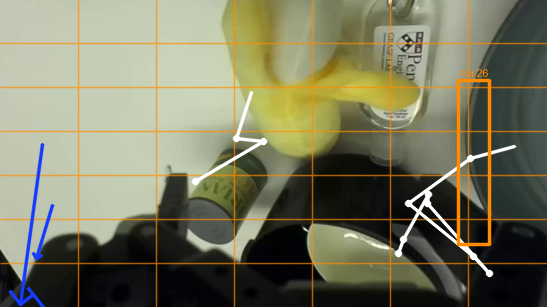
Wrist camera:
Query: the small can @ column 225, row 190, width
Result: 40 mm
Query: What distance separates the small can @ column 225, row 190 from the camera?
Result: 295 mm
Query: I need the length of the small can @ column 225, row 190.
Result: 72 mm
